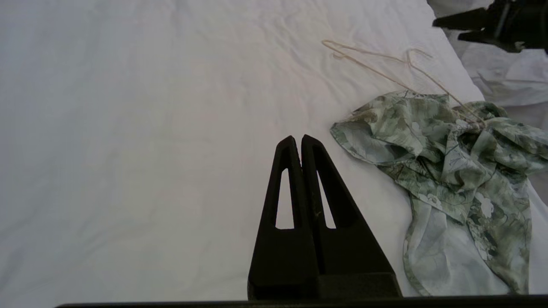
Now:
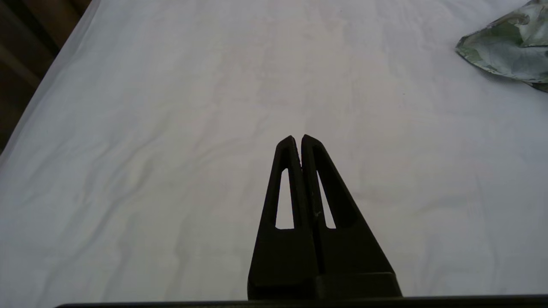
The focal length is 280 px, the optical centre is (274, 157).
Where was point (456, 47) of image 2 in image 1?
[330, 129]
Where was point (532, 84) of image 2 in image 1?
[377, 166]
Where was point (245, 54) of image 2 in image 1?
[144, 119]
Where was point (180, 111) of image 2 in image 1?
[66, 187]
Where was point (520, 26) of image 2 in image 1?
[371, 124]
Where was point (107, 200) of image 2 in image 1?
out of view
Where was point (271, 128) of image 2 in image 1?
[170, 207]
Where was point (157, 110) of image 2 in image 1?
[35, 185]
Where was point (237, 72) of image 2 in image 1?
[135, 140]
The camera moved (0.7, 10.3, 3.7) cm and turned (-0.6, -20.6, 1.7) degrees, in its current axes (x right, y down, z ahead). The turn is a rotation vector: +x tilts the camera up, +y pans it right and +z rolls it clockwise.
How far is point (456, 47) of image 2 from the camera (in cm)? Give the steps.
Match in image 1: (330, 129)
Lens distortion: small
Without the rotation = (330, 129) rotated by (0.6, 20.6, -1.7) degrees = (447, 118)
Disparity in y = 118 - 47 = 71 px
Pixels from centre = 118 - 157 = -39 px
Depth = (focal length · move down - pixels from centre · move ahead) / disparity = (280 · 10.3 - (-39) · 3.7) / 71 = (2884 - (-144.3)) / 71 = 3028.3 / 71 = 42.7 cm
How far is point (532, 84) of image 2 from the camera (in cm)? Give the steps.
Match in image 1: (377, 166)
Lens distortion: small
Without the rotation = (377, 166) rotated by (0.6, 20.6, -1.7) degrees = (516, 159)
Disparity in y = 159 - 84 = 75 px
Pixels from centre = 159 - 157 = 2 px
Depth = (focal length · move down - pixels from centre · move ahead) / disparity = (280 · 10.3 - 2 · 3.7) / 75 = (2884 - 7.4) / 75 = 2876.6 / 75 = 38.4 cm
